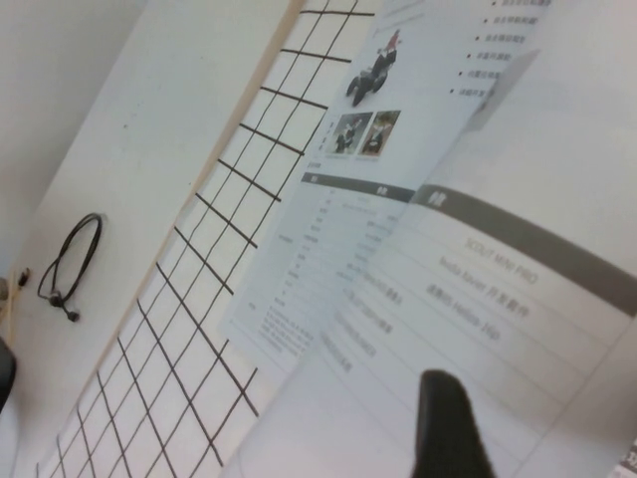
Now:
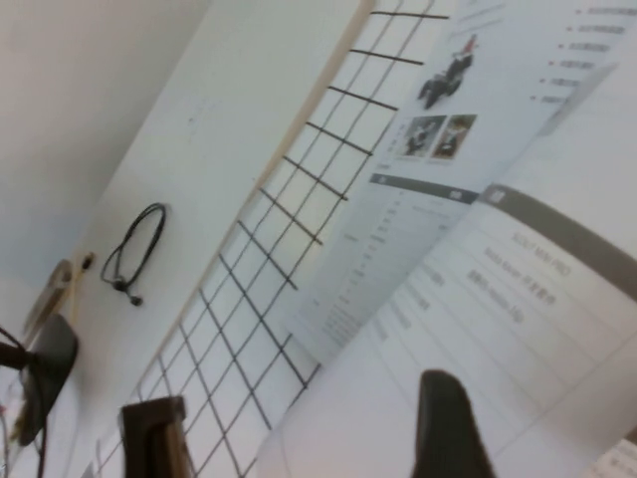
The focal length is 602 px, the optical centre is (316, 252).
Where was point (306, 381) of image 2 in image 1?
[243, 388]
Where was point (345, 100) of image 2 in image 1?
[277, 100]
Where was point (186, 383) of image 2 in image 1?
[124, 398]
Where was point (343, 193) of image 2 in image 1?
[277, 194]
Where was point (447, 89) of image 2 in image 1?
[373, 85]
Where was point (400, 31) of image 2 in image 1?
[328, 29]
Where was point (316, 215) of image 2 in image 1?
[250, 218]
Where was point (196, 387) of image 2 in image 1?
[135, 402]
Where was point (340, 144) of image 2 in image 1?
[273, 145]
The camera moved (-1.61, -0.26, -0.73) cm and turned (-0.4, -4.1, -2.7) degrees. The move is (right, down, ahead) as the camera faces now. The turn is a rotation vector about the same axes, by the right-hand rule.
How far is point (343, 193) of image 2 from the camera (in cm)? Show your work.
Match in image 1: (277, 194)
Lens distortion: small
Without the rotation = (277, 194) rotated by (0.4, 4.1, 2.7) degrees = (323, 189)
Shift in x = 323 − 343 = -20 px
Pixels from centre = 323 − 316 = 7 px
Depth = (focal length × move right − pixels from centre × move ahead) ÷ shift = (602 × (-1.61) − 7 × (-0.73)) ÷ (-20) = (-969.22 − (-5.11)) ÷ (-20) = -964.11 ÷ (-20) = 48.2 cm
